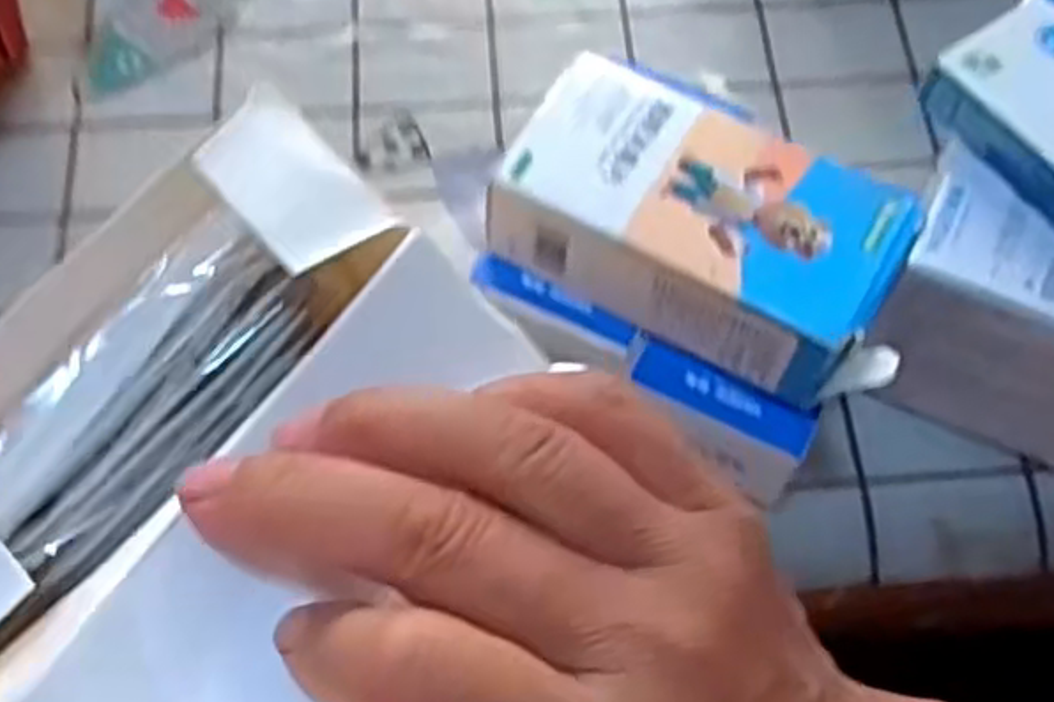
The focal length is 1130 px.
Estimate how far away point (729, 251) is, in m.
0.300
